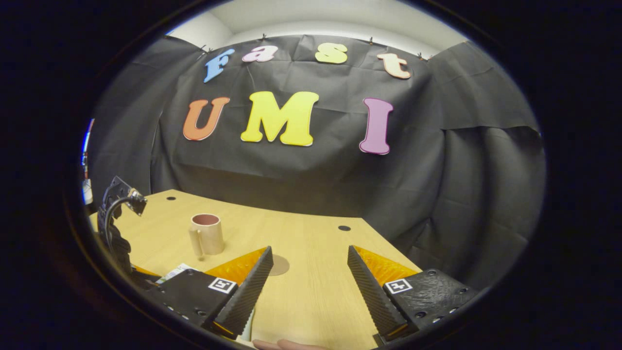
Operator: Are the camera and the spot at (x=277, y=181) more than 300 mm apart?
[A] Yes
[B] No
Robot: [A] Yes
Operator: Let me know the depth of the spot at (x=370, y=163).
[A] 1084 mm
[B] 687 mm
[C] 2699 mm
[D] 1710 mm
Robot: [B] 687 mm
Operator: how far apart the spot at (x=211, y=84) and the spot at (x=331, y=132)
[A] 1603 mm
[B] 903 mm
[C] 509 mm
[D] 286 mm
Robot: [B] 903 mm
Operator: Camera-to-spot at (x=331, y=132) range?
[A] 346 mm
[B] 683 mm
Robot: [B] 683 mm
